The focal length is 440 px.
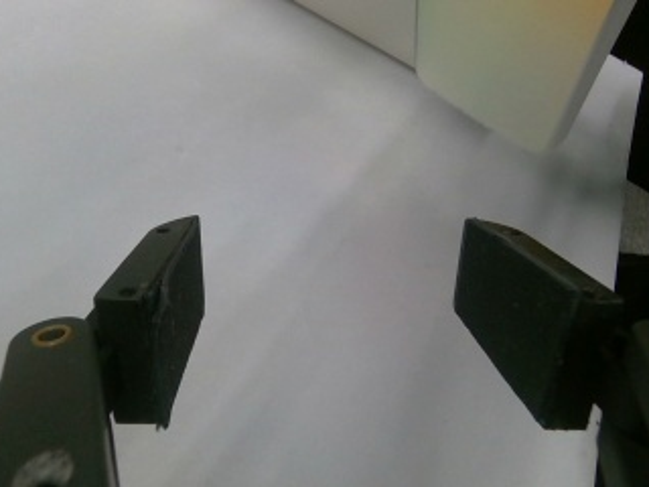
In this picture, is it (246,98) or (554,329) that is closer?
(554,329)

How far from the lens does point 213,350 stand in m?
0.18

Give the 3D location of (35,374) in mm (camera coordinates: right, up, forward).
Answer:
(-40, -18, 58)

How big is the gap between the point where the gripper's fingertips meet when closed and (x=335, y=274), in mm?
108

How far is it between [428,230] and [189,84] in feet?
0.55

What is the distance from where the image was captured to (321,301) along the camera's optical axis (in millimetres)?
208

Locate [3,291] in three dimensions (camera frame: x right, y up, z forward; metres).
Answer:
(-0.129, -0.019, 0.164)

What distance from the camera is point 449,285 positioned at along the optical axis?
0.783 feet

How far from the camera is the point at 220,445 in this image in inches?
6.34

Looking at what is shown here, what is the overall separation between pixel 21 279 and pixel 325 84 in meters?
0.22

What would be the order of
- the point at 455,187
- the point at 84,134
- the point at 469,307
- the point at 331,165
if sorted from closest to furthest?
the point at 469,307 → the point at 84,134 → the point at 331,165 → the point at 455,187

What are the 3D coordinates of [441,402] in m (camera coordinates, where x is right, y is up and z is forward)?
(0.051, -0.071, 0.200)

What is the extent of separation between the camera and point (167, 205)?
21.0 centimetres

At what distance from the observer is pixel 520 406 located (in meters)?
0.21

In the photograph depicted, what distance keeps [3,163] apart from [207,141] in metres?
0.10

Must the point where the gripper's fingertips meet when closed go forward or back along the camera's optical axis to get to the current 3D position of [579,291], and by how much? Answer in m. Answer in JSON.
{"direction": "back", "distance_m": 0.036}

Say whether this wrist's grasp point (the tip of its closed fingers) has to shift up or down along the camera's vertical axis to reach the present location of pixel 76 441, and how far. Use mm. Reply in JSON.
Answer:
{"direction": "down", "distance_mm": 21}

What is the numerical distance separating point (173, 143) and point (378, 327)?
0.14 meters

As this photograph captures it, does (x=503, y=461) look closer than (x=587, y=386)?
No

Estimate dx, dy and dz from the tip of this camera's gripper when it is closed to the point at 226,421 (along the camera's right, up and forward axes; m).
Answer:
(-0.038, -0.066, 0.054)

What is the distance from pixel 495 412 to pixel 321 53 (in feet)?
0.84

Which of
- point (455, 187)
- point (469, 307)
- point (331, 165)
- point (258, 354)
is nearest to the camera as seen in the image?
point (469, 307)

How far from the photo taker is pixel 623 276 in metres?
0.30

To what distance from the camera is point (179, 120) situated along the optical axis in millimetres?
243

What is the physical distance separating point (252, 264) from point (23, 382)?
15.2 centimetres

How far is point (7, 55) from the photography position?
231 millimetres

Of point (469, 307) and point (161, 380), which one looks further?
point (469, 307)
